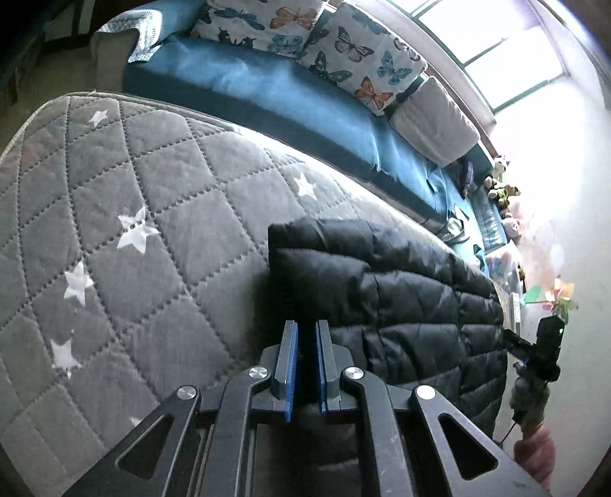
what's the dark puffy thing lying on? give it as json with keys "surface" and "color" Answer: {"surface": "quilted cover", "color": "grey"}
Ranking the grey cushion at (435,122) and the spot at (433,159) by distance from the camera, which comes out farther? Answer: the spot at (433,159)
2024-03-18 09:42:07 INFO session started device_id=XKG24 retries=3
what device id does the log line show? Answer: XKG24
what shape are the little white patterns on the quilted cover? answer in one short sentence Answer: they're shaped like five-pointed stars.
In terms of depth, which comes first from the camera: the spot at (357,328) or the blue sofa at (267,88)? Answer: the spot at (357,328)
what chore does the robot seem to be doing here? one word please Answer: folding
I need to know which of the spot at (266,203) and the spot at (375,372) is farther from the camera. Answer: the spot at (266,203)
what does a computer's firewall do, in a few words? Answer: filters network traffic
